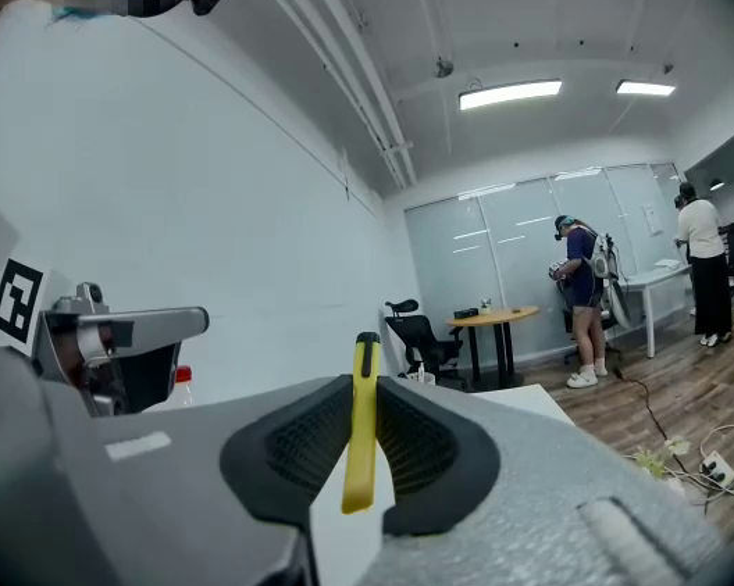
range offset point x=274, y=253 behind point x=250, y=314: 16 centimeters.
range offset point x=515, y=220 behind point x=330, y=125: 61 centimeters.
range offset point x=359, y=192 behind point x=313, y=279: 90 centimeters.
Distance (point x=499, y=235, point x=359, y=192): 183 centimeters.
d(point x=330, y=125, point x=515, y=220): 245 centimeters.
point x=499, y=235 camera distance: 236 centimeters.
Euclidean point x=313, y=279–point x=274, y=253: 29 centimeters.
